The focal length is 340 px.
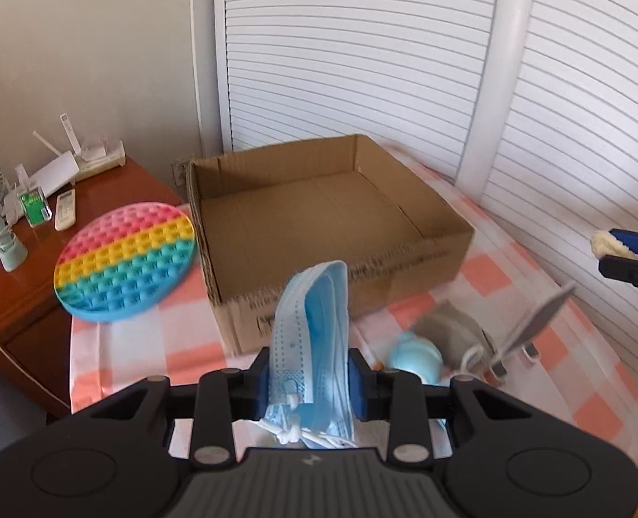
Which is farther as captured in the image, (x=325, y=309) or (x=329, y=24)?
(x=329, y=24)

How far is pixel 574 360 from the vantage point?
28.7 centimetres

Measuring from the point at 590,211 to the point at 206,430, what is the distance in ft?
1.77

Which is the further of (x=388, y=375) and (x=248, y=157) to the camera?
(x=248, y=157)

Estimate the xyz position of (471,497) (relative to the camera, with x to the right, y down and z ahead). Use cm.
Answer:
(2.6, 4.0, 4.2)

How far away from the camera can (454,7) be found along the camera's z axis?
390mm

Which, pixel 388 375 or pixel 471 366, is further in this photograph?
pixel 471 366

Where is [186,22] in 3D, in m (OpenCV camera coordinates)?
(-0.357, -0.658, 0.714)

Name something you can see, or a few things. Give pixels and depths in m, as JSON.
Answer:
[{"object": "rainbow pop-it mat", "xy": [126, 263], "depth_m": 0.351}, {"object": "bedside table", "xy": [102, 188], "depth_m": 0.593}]

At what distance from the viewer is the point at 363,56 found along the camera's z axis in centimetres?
55.7

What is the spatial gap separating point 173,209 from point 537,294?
0.48 meters

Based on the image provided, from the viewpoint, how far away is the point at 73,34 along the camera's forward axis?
502 mm

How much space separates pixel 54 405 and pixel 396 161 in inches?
30.22

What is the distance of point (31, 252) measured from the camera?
0.45 m

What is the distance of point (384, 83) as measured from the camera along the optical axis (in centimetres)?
56.3

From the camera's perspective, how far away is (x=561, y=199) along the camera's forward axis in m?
0.41

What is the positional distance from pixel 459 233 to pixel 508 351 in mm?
119

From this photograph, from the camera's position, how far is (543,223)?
1.466ft
